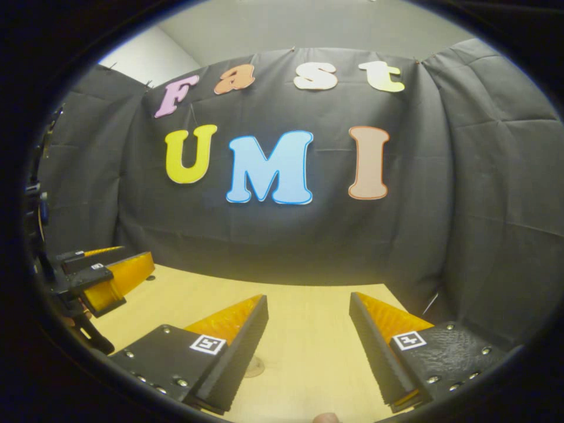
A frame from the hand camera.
Operator: Can you tell how far the surface at (x=285, y=137) is from the camera? [cm] Just the number.
Robot: 67.7
Operator: Depth check: which is nearer the camera, the surface at (x=452, y=277) or the surface at (x=213, y=335)?
Robot: surface at (x=213, y=335)
Operator: The surface at (x=329, y=104) or the surface at (x=214, y=190): which one is farther away from the camera?
Robot: surface at (x=214, y=190)
Operator: How far from the camera would you say the surface at (x=398, y=146) is? [cm] Just the number.
Robot: 57.4
Operator: the depth at the surface at (x=402, y=107)? [cm] Just the number.
Robot: 54.7
